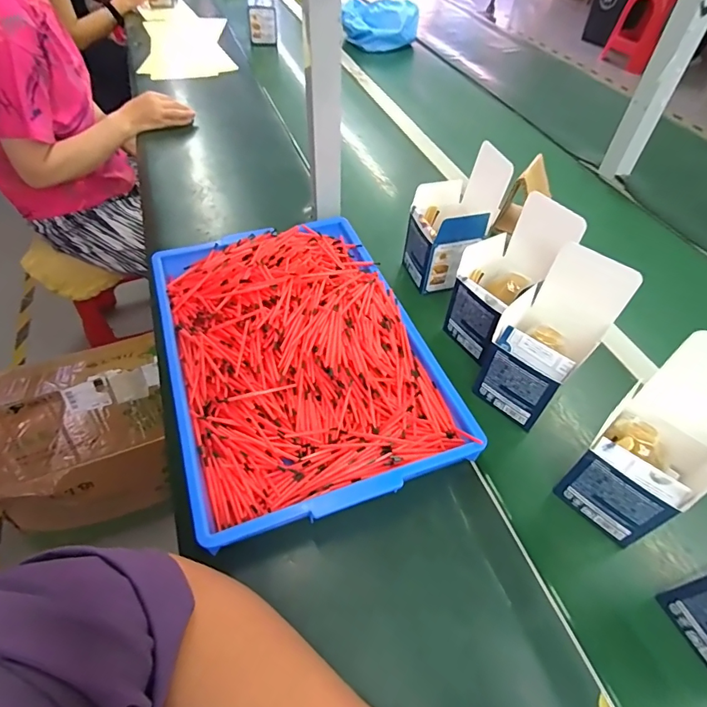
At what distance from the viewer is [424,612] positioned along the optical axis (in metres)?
0.41

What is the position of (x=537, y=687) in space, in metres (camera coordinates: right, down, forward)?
(0.148, 0.270, 0.351)

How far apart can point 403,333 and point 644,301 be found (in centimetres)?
53.5

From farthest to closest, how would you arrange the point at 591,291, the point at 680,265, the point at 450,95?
the point at 450,95, the point at 680,265, the point at 591,291

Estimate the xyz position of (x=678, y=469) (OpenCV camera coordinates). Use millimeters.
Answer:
(312, 112, 424)

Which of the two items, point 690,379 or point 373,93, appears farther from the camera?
point 373,93

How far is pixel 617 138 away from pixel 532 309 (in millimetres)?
563

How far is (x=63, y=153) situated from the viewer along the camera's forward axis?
2.958ft

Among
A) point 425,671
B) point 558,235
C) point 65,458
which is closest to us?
point 425,671

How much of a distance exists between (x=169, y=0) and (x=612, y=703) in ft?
7.14

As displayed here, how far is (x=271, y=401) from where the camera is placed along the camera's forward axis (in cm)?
47.4

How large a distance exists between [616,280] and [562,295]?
5.7cm

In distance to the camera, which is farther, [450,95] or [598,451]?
[450,95]

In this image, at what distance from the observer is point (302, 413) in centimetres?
47.9

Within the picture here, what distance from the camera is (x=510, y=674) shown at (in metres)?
0.36

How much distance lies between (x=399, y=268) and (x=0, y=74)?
819 millimetres

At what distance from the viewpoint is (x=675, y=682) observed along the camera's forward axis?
384 mm

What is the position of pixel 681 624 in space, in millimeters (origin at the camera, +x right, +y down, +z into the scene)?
(281, 234, 376)

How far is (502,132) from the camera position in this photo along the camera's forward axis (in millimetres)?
1093

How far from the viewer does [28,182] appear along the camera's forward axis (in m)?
0.93

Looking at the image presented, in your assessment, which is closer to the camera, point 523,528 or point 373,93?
point 523,528

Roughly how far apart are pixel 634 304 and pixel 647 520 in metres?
0.55

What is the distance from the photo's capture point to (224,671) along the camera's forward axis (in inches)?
11.53
